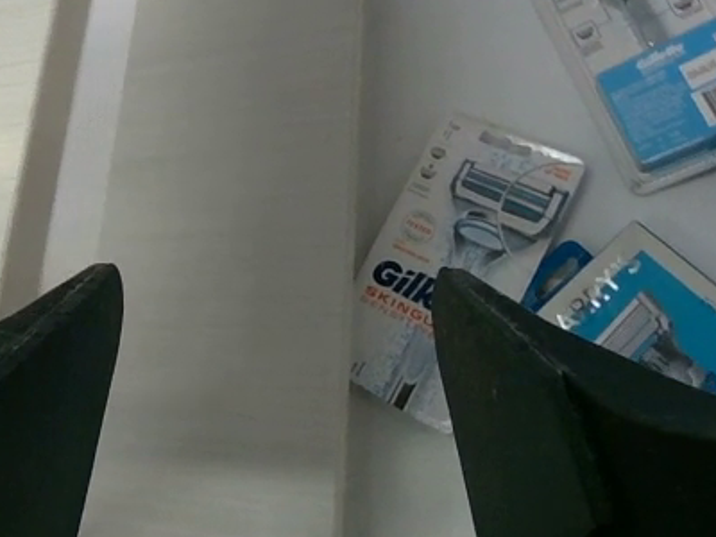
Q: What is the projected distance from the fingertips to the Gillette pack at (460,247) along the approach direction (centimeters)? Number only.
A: 18.8
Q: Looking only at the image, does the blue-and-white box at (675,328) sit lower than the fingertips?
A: yes
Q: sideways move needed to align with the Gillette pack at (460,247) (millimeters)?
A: right by 125
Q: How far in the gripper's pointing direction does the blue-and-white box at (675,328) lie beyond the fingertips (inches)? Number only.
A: 4.3
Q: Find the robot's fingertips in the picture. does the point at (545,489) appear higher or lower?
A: lower
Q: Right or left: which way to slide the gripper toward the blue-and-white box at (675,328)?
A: right
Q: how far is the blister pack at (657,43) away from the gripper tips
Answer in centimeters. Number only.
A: 40.5
